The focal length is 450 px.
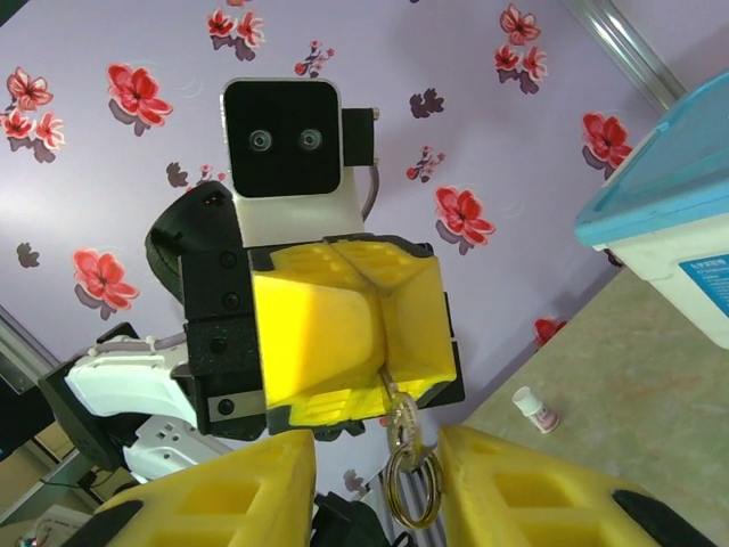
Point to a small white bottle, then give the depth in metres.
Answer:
(534, 408), 0.502 metres

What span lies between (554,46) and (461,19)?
161 millimetres

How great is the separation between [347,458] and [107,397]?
45.9cm

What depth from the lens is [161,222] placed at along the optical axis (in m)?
0.227

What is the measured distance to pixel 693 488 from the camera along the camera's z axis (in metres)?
0.335

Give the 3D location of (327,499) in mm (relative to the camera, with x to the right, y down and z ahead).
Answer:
(-38, 211, 412)

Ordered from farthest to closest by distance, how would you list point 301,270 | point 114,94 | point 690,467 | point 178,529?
point 114,94, point 690,467, point 301,270, point 178,529

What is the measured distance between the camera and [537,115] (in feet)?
2.423

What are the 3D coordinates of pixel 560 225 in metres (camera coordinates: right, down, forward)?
(0.327, -0.083, 0.748)

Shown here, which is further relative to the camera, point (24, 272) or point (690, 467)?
point (24, 272)

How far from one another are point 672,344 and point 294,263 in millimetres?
496

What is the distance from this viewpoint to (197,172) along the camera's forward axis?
2.342 feet

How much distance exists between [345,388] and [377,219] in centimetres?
64.9

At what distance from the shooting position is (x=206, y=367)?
157mm

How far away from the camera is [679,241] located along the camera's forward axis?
33.6cm

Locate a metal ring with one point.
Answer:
(412,484)

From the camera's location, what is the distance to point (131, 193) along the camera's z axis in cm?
70.8

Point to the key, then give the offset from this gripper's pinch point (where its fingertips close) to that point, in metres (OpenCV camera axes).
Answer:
[399, 413], offset (0.004, -0.009, -0.006)

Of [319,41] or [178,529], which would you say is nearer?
[178,529]

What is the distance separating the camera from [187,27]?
702 mm
